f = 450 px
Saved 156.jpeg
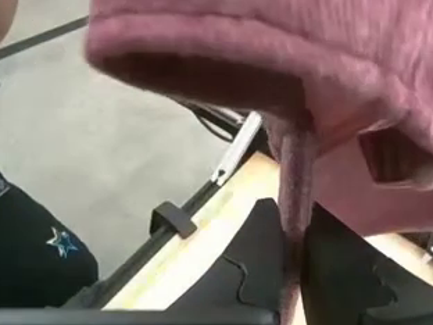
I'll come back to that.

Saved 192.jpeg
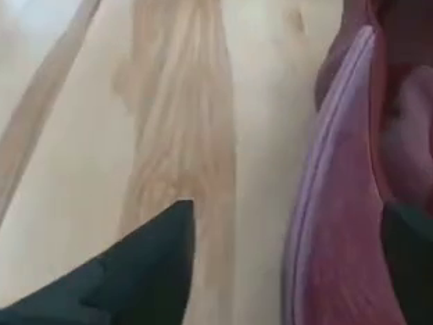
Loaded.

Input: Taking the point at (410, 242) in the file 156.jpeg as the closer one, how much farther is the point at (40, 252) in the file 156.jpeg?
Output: 0.114 meters
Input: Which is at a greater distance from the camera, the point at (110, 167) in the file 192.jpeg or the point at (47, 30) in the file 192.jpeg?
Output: the point at (47, 30) in the file 192.jpeg
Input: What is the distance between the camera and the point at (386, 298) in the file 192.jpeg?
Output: 0.136 meters
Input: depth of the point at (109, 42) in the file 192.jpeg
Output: 0.259 meters
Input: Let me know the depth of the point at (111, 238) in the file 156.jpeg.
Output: 1.511 meters
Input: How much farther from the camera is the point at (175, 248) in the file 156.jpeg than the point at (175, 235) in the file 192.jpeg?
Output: 0.502 meters
